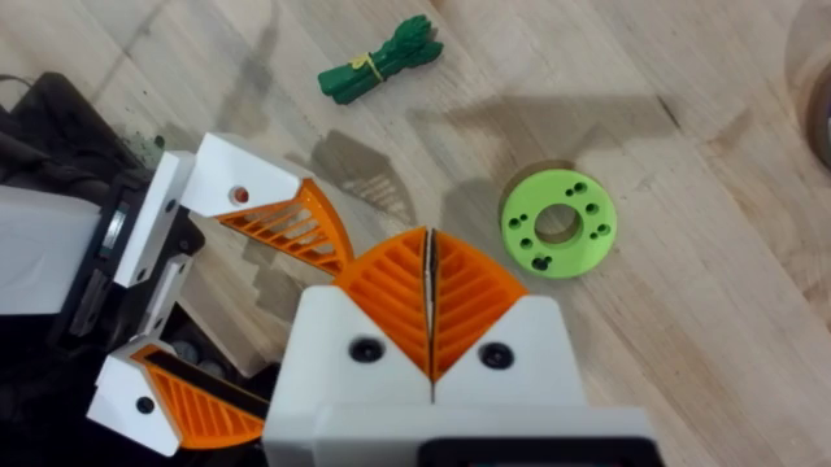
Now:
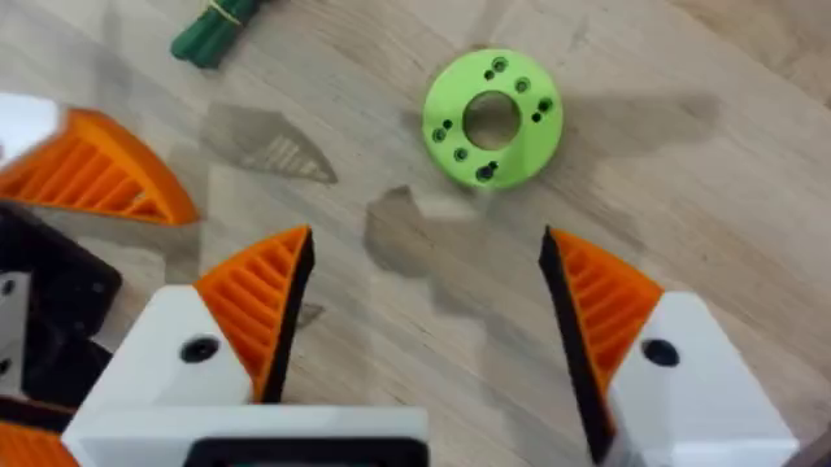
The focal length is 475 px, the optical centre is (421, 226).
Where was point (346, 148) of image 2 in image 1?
[432, 203]
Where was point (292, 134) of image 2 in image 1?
[392, 177]
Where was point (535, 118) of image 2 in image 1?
[592, 236]
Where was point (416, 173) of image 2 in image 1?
[484, 243]
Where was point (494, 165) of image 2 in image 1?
[548, 259]
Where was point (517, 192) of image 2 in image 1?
[555, 280]
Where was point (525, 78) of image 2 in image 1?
[595, 204]
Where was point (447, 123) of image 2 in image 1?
[523, 217]
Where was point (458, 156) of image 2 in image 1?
[523, 243]
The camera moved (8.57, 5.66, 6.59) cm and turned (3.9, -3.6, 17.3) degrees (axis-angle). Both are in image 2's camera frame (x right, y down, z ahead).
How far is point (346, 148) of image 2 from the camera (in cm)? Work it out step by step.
Same point in image 1: (432, 203)
Lens distortion: small
Without the rotation = (432, 203) rotated by (-3.9, 3.6, -17.3) degrees = (459, 228)
Shift in x = 459 − 346 = 113 px
Pixels from centre = 459 − 421 = 38 px
Depth = (focal length × move right − pixels from centre × move ahead) / shift = (475 × 8.57 − 38 × 6.59) / 113 = (4070.75 − 250.42) / 113 = 3820.33 / 113 = 33.8 cm
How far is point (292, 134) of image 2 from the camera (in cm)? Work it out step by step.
Same point in image 1: (392, 177)
Lens distortion: small
Without the rotation = (392, 177) rotated by (-3.9, 3.6, -17.3) degrees = (413, 215)
Shift in x = 413 − 292 = 121 px
Pixels from centre = 413 − 421 = -8 px
Depth = (focal length × move right − pixels from centre × move ahead) / shift = (475 × 8.57 − (-8) × 6.59) / 121 = (4070.75 − (-52.72)) / 121 = 4123.47 / 121 = 34.1 cm
